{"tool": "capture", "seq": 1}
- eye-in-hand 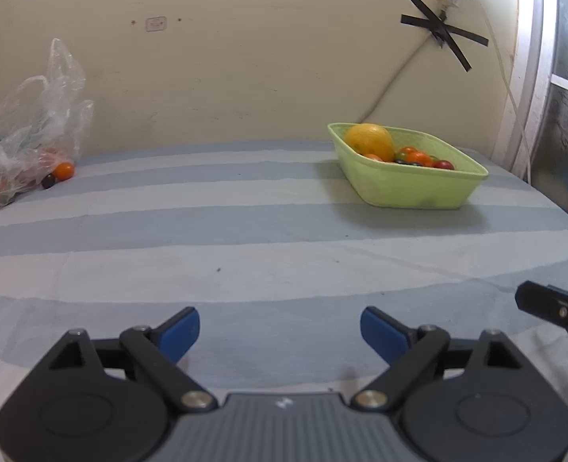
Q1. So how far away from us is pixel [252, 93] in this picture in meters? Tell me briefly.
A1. Roughly 0.445 m from the viewpoint.

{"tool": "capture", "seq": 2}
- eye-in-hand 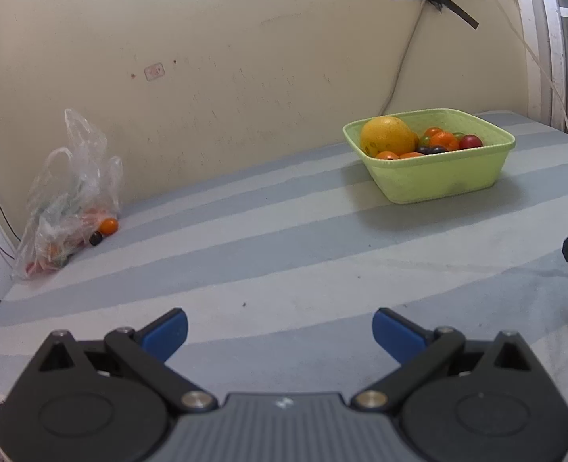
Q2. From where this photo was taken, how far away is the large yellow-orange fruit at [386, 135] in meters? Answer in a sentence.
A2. I'd say 0.291 m.

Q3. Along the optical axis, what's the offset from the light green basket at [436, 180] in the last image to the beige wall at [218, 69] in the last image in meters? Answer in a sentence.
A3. It's 0.167 m farther away.

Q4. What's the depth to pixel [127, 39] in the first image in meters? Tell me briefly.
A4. 0.344 m from the camera.

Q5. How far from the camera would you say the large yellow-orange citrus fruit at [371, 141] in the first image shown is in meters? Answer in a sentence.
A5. I'd say 0.315 m.

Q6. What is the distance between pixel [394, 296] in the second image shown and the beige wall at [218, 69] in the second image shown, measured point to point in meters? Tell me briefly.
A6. Around 0.414 m, point to point.

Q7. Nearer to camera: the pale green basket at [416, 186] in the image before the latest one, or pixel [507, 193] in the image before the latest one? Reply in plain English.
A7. Going with the pale green basket at [416, 186] in the image before the latest one.

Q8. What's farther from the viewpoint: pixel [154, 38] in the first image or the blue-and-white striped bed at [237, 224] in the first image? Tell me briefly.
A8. Farther: pixel [154, 38] in the first image

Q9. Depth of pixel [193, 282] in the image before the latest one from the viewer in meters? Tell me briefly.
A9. Approximately 0.199 m.

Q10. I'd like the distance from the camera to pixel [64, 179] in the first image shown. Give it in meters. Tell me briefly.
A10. 0.341 m or so.

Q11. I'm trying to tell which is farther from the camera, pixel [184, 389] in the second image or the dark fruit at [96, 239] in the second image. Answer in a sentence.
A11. The more distant is the dark fruit at [96, 239] in the second image.

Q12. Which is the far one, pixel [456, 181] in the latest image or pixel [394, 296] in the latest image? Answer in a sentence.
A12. I'd go with pixel [456, 181] in the latest image.

